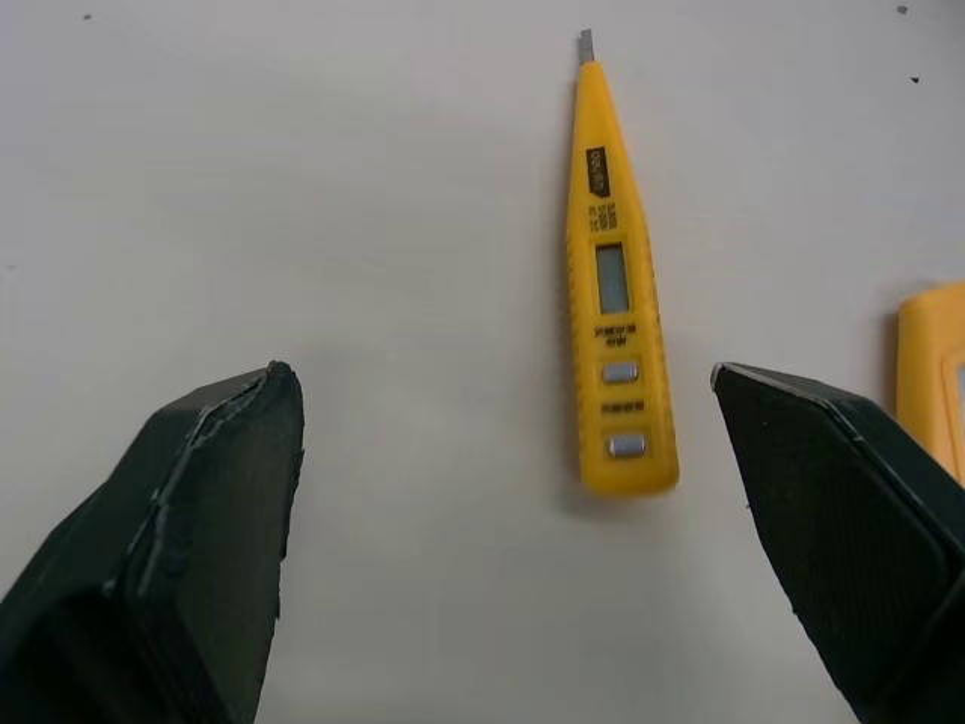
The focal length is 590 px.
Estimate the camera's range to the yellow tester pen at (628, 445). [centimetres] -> Depth: 10.4 cm.
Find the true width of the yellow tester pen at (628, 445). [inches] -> Best guess: 0.6 in.
